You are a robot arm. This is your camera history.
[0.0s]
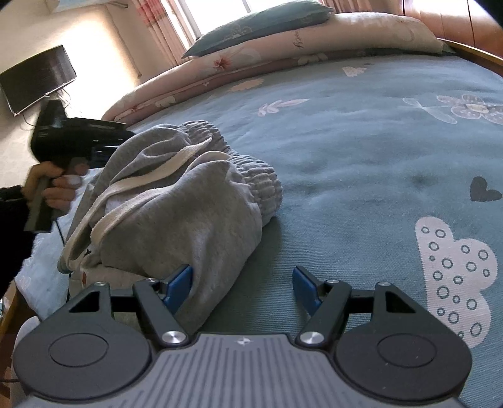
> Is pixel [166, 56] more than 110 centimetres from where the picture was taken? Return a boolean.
true
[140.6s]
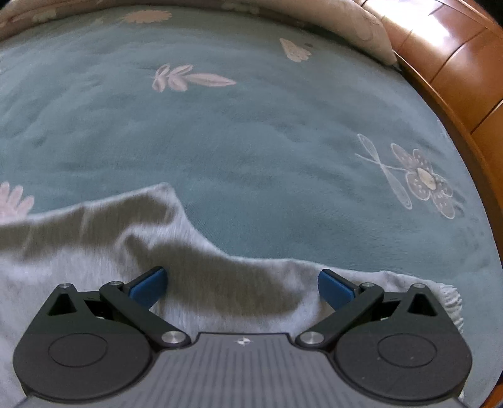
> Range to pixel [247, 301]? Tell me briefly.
It's 14.4 centimetres away.
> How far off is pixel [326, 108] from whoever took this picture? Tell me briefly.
Estimated at 30.4 centimetres.
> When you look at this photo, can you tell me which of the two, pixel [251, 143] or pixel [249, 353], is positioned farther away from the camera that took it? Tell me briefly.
Pixel [251, 143] is deeper.
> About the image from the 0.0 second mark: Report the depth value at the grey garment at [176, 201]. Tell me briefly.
Its depth is about 16.1 centimetres.
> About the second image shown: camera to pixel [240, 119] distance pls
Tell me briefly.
Pixel [240, 119] sits about 24.4 centimetres away.
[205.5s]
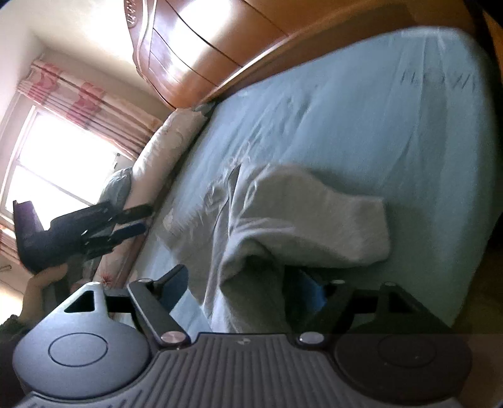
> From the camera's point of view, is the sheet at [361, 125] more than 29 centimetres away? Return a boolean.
false
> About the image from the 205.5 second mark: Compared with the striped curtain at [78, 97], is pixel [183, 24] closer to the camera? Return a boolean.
true
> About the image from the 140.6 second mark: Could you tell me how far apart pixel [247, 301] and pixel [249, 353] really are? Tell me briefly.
9.4 centimetres
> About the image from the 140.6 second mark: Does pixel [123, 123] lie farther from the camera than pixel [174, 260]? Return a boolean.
true
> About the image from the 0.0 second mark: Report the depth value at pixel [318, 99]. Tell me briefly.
Pixel [318, 99] sits about 39.2 centimetres away.
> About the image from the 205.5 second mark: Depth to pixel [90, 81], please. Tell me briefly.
Roughly 169.8 centimetres from the viewpoint.
